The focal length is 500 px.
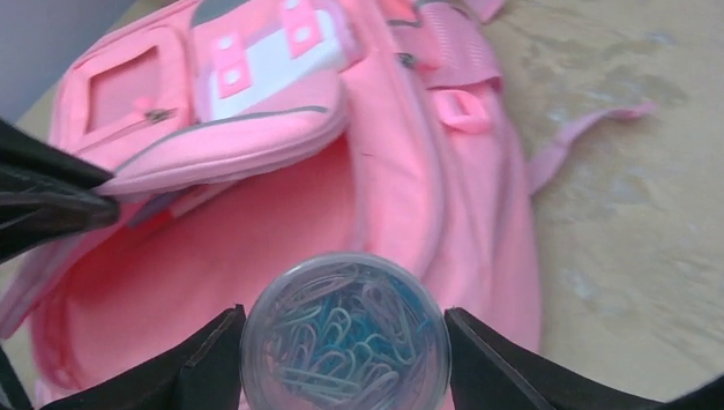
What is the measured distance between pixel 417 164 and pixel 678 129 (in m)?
0.22

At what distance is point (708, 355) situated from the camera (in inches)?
11.85

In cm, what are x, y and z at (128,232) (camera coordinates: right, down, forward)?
(-14.2, 1.7, 30.2)

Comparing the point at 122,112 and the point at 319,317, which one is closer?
the point at 319,317

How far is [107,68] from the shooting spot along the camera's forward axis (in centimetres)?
42.3

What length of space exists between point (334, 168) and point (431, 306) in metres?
0.14

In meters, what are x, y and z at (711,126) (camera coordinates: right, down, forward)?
(0.248, -0.056, 0.353)

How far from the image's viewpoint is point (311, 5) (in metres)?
0.35

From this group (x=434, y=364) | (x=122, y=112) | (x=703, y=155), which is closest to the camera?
(x=434, y=364)

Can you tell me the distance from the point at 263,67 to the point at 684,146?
0.30m

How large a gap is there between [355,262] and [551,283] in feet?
0.77

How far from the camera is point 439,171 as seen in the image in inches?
10.33

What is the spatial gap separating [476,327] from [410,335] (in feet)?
0.10

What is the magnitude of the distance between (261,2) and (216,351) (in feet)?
1.11

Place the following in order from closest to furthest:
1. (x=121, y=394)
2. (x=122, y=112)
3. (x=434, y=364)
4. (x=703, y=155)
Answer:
1. (x=121, y=394)
2. (x=434, y=364)
3. (x=703, y=155)
4. (x=122, y=112)

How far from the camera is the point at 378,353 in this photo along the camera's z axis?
145mm

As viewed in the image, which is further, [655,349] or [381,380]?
[655,349]

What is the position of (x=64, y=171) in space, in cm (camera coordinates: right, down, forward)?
(-10.5, -1.2, 17.4)

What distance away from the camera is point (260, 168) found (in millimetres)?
204

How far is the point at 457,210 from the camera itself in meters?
0.26

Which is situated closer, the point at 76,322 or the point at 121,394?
the point at 121,394

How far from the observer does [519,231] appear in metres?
0.30

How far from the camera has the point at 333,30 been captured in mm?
334
